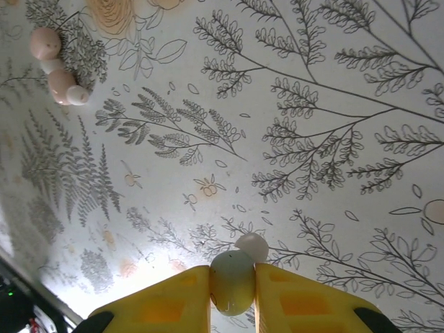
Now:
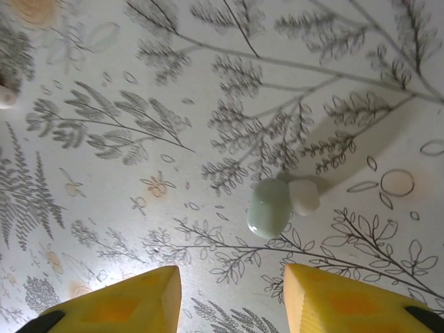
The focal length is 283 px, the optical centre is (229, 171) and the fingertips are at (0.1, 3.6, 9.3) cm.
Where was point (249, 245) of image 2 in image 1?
[289, 249]
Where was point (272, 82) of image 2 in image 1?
[326, 107]
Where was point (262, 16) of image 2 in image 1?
[323, 46]
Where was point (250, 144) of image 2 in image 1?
[300, 160]
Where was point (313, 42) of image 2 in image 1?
[371, 75]
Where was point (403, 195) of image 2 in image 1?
out of view
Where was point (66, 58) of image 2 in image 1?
[136, 66]
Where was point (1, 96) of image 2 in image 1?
[78, 95]
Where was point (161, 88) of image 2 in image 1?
[220, 101]
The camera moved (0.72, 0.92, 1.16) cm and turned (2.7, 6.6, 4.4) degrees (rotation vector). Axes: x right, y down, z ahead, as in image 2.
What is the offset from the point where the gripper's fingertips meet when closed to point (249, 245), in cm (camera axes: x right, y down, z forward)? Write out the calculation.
Match in image 1: (289, 249)
Lens distortion: small, but there's too little parallax to triangulate reliably
Depth by eye ≈ 11.8 cm
Right of the camera = (x - centre x) · depth / focal length = (249 - 229) · 11.8 / 283 = 0.8 cm
Down from the camera = (y - centre y) · depth / focal length = (245 - 171) · 11.8 / 283 = 3.1 cm
From the fingertips = (right, down, depth) - fingertips = (0.8, 3.1, 11.8) - (0.1, 3.6, 9.3) = (0.7, -0.5, 2.5) cm
Between the fingers? no
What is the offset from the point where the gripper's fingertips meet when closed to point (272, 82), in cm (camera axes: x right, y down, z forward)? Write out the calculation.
Match in image 1: (326, 107)
Lens distortion: small
With the camera's turn undone = (326, 107) rotated by (-2.7, -6.6, -4.4) degrees = (286, 117)
Disparity in y = 117 - 82 = 35 px
Pixels from centre = 117 - 171 = -54 px
Depth = (focal length · move down - pixels from centre · move ahead) / disparity = (283 · 0.92 - (-54) · 1.16) / 35 = (260.36 - (-62.64)) / 35 = 323 / 35 = 9.2 cm
Right of the camera = (x - centre x) · depth / focal length = (272 - 229) · 9.2 / 283 = 1.4 cm
Down from the camera = (y - centre y) · depth / focal length = (82 - 171) · 9.2 / 283 = -2.9 cm
From the fingertips = (right, down, depth) - fingertips = (1.4, -2.9, 9.2) - (0.1, 3.6, 9.3) = (1.3, -6.5, -0.1) cm
Between the fingers? no
